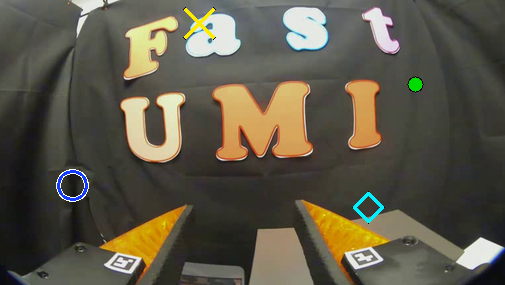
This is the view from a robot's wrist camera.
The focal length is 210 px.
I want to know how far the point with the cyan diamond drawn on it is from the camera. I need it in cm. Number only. 81.9
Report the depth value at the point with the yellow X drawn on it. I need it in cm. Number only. 77.8
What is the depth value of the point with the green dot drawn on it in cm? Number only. 74.6
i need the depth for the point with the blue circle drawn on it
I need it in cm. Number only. 70.0
